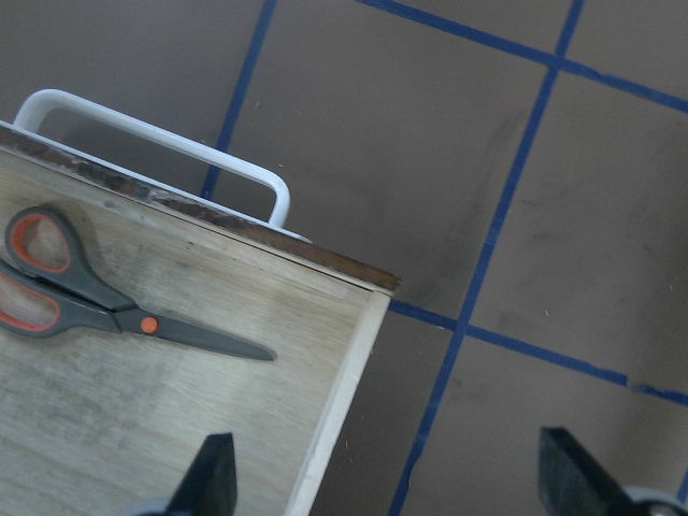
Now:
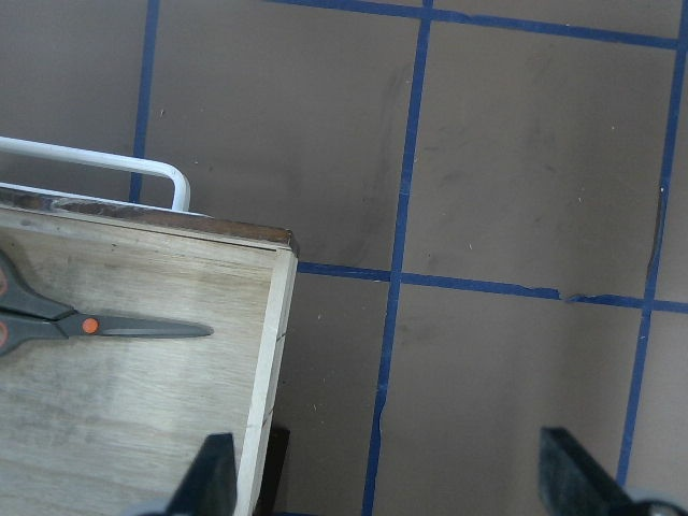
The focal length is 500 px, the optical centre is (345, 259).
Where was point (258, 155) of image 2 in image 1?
[346, 170]
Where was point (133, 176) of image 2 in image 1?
[213, 168]
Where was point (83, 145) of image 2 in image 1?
[166, 121]
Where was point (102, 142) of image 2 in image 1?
[187, 122]
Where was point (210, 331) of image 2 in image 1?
[273, 356]
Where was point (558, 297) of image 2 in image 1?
[625, 383]
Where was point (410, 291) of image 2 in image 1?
[472, 346]
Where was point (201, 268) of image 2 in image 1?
[278, 287]
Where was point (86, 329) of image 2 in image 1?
[144, 328]
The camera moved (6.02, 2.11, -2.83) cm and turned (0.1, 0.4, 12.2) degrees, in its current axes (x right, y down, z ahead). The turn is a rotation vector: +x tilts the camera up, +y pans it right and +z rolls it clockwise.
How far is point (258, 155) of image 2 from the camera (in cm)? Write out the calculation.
Same point in image 1: (346, 170)
Lens distortion: small
With the camera's turn undone = (346, 170) rotated by (-0.1, -0.4, -12.2) degrees = (324, 173)
Disparity in x = 324 − 258 = 66 px
Pixels from centre = 324 − 345 = -21 px
Depth = (focal length × move right − pixels from centre × move ahead) ÷ disparity = (500 × 6.02 − (-21) × (-2.83)) ÷ 66 = (3010 − 59.43) ÷ 66 = 2950.57 ÷ 66 = 44.7 cm
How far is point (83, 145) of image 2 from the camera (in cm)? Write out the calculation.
Same point in image 1: (166, 121)
Lens distortion: small
With the camera's turn undone = (166, 121) rotated by (-0.1, -0.4, -12.2) degrees = (137, 163)
Disparity in x = 137 − 83 = 54 px
Pixels from centre = 137 − 345 = -208 px
Depth = (focal length × move right − pixels from centre × move ahead) ÷ disparity = (500 × 6.02 − (-208) × (-2.83)) ÷ 54 = (3010 − 588.64) ÷ 54 = 2421.36 ÷ 54 = 44.8 cm
